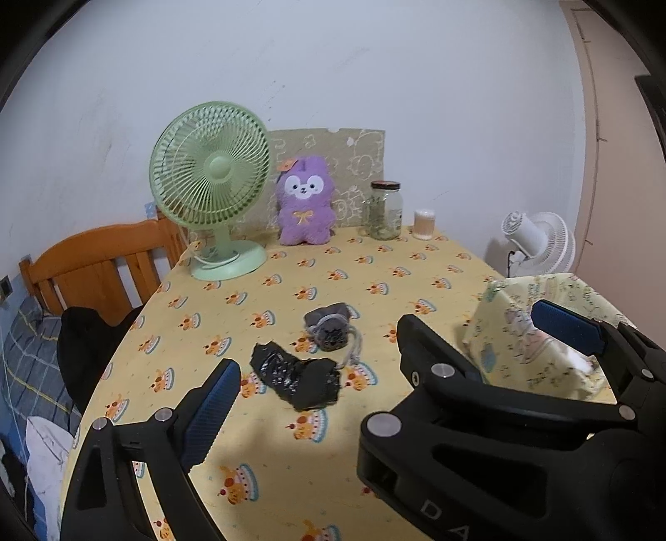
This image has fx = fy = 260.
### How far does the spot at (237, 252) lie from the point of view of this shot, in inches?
20.3

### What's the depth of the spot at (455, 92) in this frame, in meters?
0.535

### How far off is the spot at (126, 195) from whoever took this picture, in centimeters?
51.9

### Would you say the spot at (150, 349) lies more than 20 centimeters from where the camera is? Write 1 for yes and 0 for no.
1

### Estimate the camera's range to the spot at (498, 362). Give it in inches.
8.5

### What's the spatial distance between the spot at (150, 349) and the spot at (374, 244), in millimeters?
509

